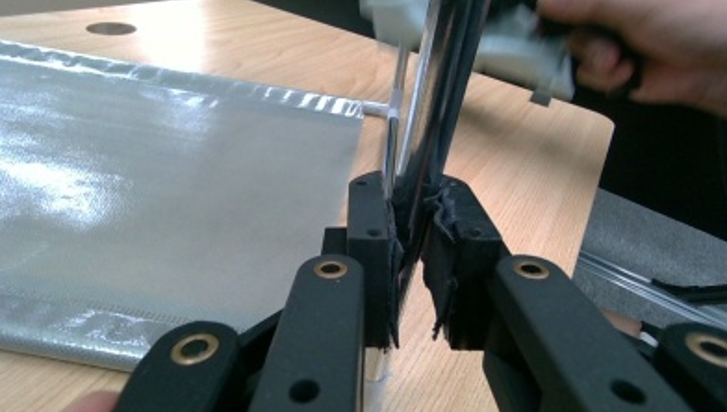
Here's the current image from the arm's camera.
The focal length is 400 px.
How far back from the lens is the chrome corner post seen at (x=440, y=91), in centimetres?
about 8.1 cm

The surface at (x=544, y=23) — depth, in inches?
about 11.1 in

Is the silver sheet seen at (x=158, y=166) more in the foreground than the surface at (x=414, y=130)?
no

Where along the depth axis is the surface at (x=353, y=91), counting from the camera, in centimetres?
about 39.5 cm

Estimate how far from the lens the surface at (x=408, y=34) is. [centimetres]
about 33.5 cm

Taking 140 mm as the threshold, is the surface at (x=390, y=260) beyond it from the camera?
no

